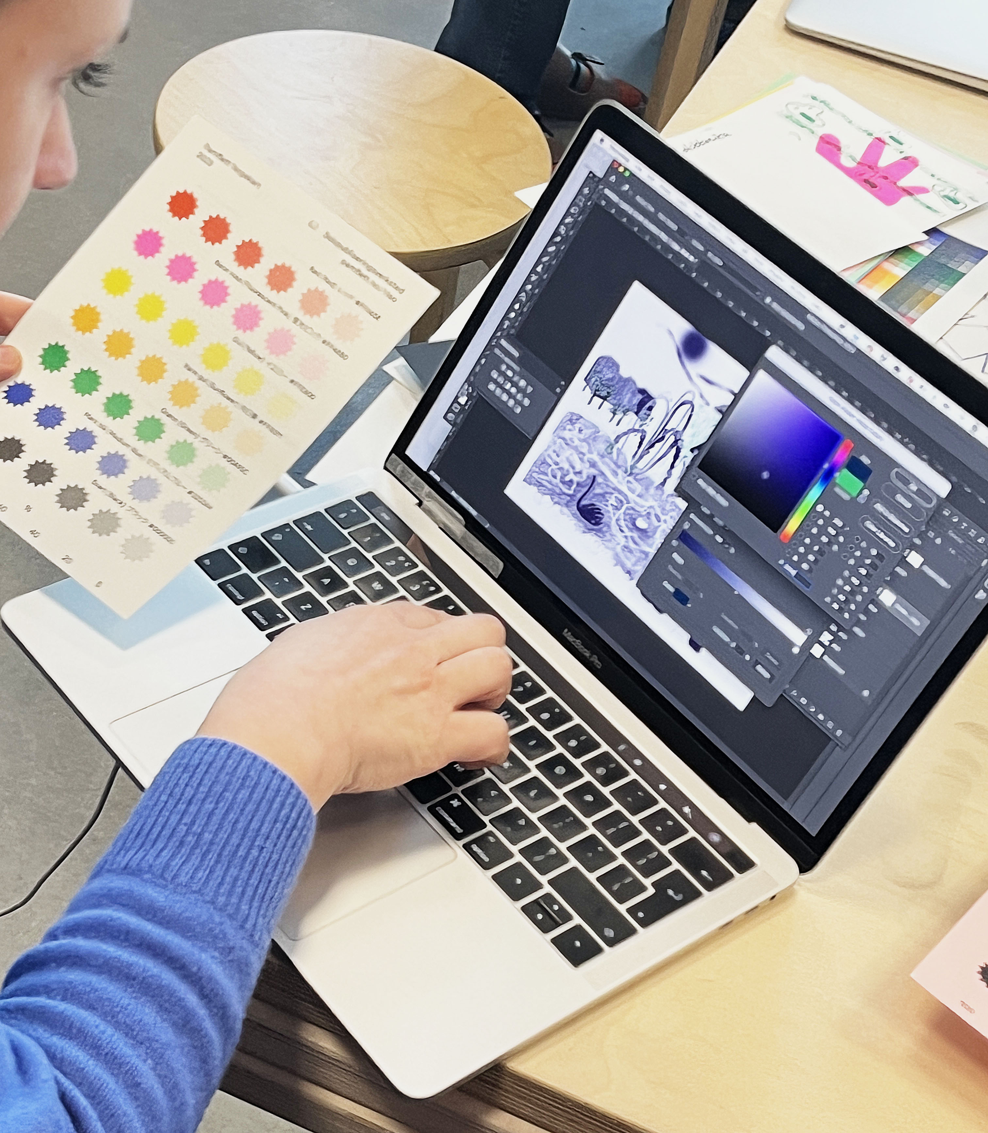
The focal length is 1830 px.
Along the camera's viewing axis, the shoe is 225 cm out.
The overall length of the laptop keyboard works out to 26 cm.
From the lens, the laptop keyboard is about 86 cm away.
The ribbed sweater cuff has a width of 7 cm.
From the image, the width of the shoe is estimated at 8 cm.
